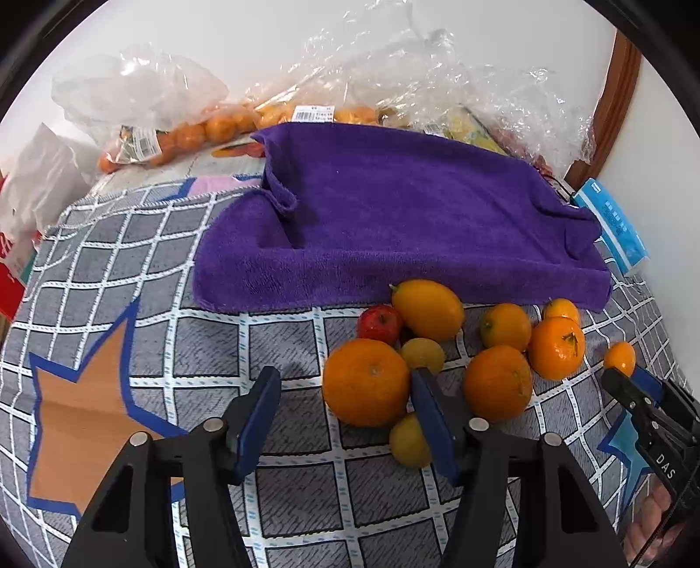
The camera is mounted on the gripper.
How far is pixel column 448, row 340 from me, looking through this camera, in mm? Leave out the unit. 154
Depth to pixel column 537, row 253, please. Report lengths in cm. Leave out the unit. 21.1
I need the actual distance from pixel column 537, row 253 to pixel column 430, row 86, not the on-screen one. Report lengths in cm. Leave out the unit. 26.7
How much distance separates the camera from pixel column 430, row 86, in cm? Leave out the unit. 26.7
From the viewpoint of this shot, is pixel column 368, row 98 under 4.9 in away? No.
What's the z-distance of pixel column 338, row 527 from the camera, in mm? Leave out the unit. 87
